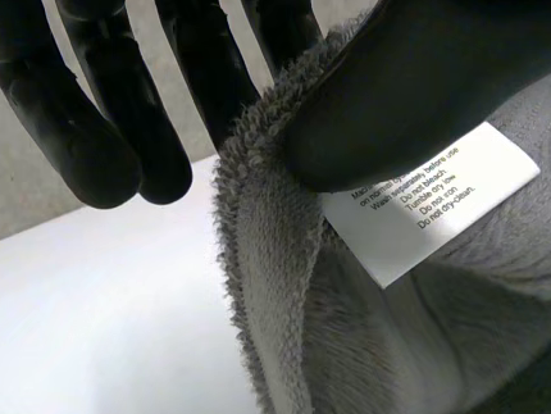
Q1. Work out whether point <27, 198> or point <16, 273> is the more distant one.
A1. Point <27, 198>

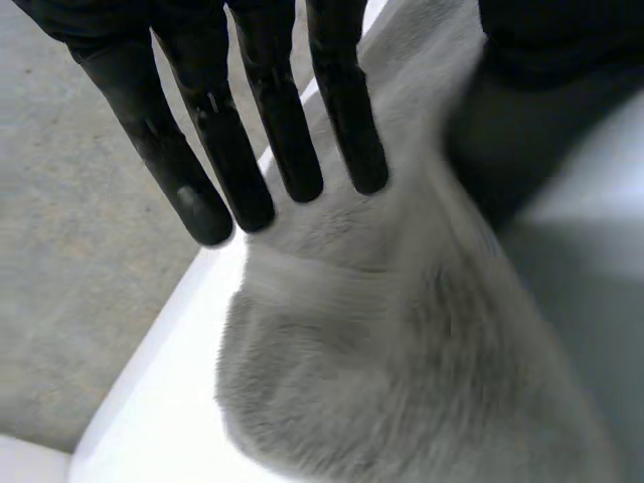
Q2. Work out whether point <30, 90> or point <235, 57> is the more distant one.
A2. Point <235, 57>

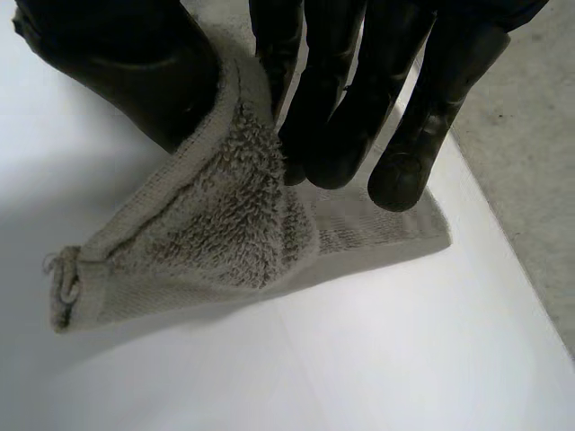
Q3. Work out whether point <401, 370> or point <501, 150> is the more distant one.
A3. Point <501, 150>

